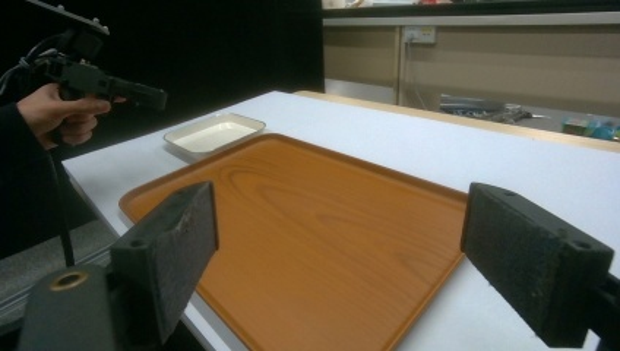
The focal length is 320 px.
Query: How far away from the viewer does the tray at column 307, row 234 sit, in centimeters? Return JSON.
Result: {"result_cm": 32.8}
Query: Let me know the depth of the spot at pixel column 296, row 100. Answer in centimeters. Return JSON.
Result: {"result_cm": 74.0}
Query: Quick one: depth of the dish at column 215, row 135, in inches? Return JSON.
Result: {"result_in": 23.8}
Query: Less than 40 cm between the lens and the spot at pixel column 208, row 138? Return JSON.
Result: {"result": false}
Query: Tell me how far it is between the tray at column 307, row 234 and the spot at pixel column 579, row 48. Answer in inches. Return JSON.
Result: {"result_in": 39.3}
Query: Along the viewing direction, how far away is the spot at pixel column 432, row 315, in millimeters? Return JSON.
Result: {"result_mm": 238}
